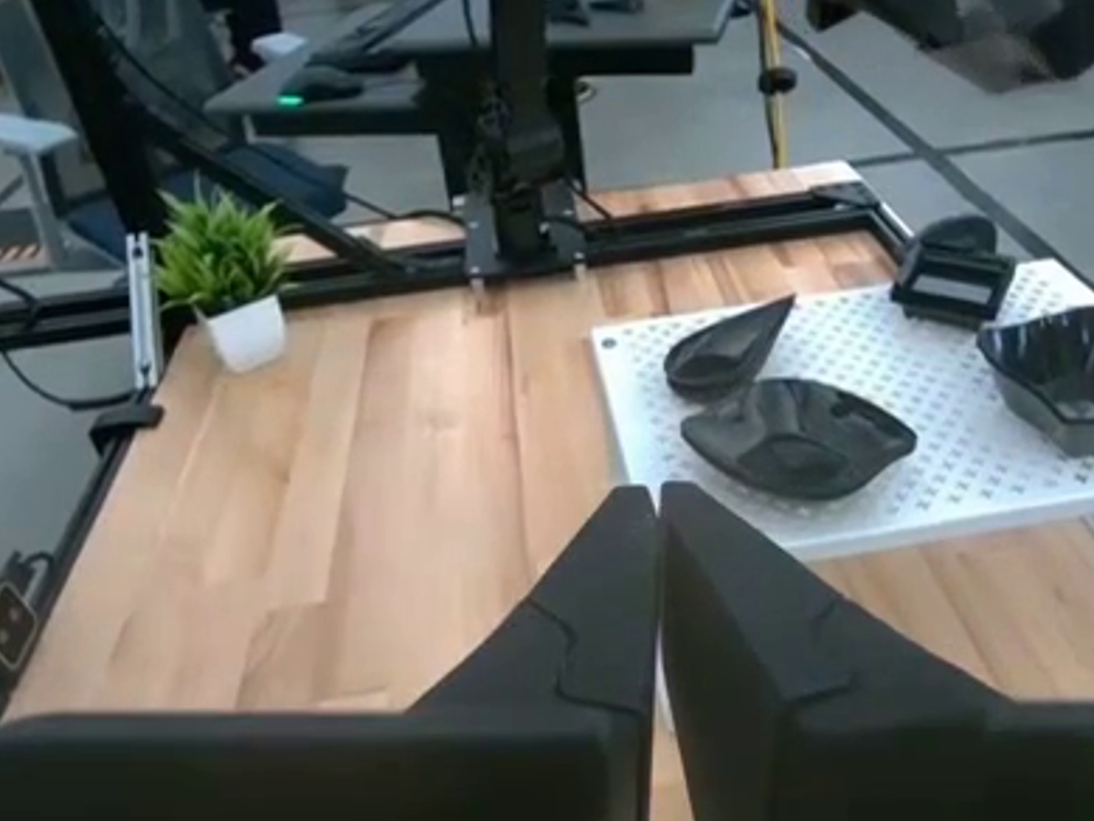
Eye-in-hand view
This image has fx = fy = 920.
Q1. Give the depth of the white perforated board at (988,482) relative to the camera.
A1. About 44.6 centimeters.

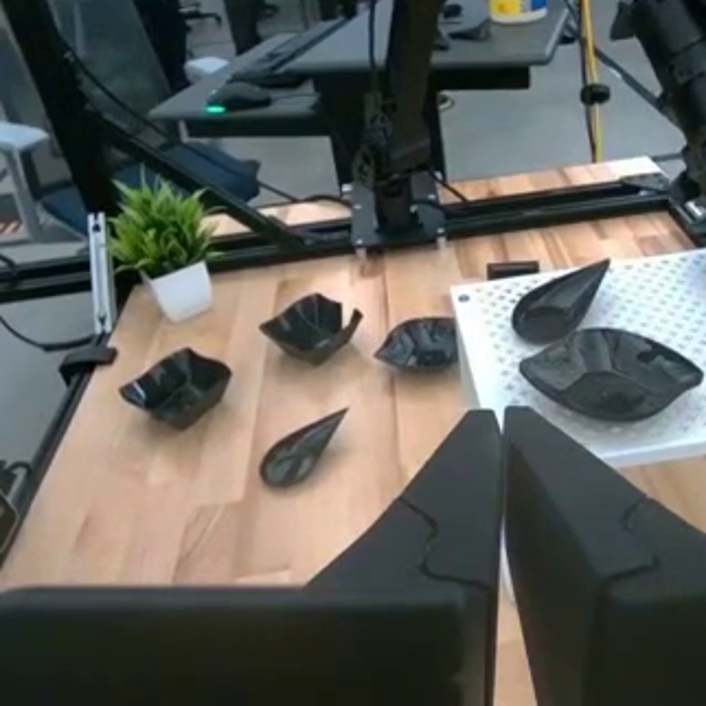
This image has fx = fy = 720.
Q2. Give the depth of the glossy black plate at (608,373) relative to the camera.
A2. About 44.4 centimeters.

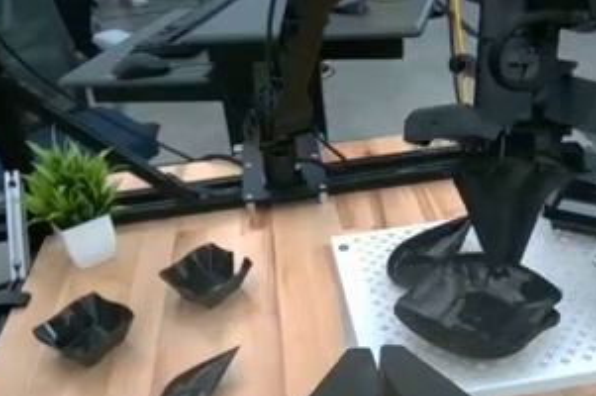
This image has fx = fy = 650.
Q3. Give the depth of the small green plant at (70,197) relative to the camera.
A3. About 78.8 centimeters.

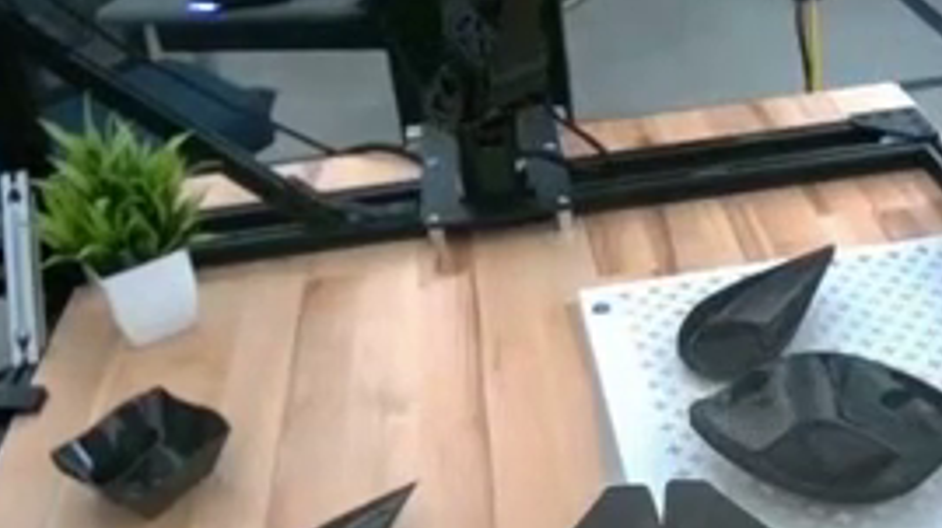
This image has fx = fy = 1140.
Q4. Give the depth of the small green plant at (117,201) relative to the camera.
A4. About 78.6 centimeters.

